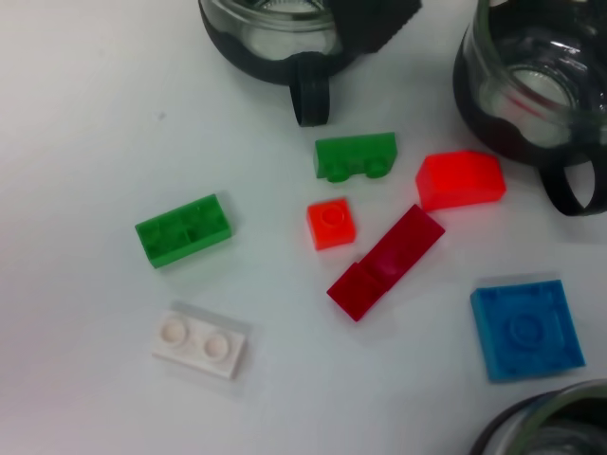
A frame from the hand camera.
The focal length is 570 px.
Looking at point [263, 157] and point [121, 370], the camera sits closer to point [121, 370].
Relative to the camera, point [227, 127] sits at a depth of 24.2 cm.
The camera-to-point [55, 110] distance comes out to 24.0 cm.
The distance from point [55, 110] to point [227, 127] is 7.1 cm.
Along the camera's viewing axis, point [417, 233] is 21.5 cm out.
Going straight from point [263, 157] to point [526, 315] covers 11.8 cm.
